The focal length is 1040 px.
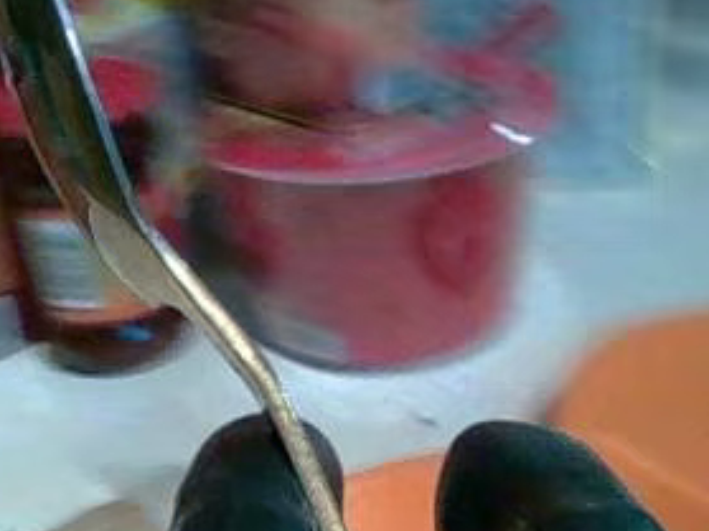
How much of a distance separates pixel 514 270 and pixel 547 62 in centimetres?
12.0

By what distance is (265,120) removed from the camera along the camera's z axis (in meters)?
0.383

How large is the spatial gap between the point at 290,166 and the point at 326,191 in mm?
15

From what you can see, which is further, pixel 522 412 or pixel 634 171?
pixel 634 171

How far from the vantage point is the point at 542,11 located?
0.462 meters

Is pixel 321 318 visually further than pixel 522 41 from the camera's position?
No

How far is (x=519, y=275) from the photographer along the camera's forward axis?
1.340 feet

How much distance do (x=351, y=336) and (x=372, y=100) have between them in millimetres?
84

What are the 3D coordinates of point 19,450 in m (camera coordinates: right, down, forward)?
(-0.120, 0.066, 0.360)

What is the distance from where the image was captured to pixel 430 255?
36.4 cm

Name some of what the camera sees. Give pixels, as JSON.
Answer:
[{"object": "spoon", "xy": [62, 100]}]

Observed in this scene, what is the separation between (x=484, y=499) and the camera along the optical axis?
0.285 feet

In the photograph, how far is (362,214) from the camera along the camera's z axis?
34.9 centimetres

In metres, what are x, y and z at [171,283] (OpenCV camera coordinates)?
(-0.020, 0.002, 0.113)

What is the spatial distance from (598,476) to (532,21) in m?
0.404

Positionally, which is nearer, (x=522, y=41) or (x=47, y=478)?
(x=47, y=478)

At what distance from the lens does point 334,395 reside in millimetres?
377

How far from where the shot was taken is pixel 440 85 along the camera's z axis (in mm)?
393
